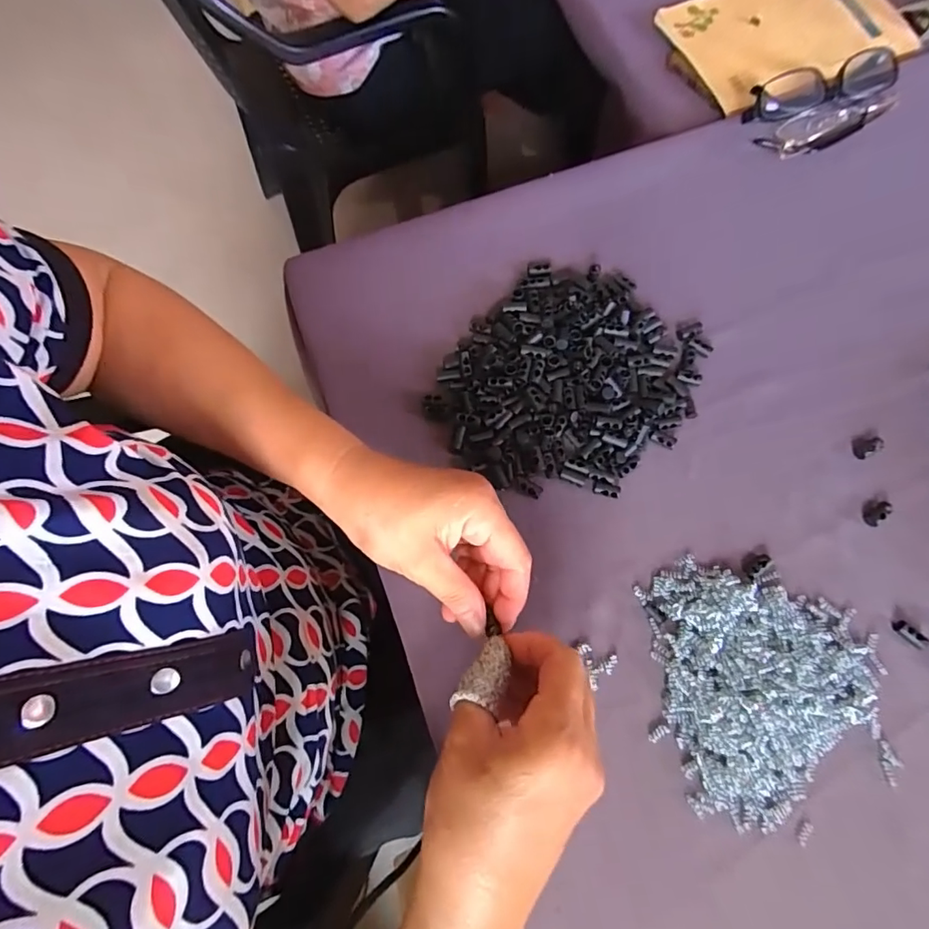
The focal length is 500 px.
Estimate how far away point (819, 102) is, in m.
0.416
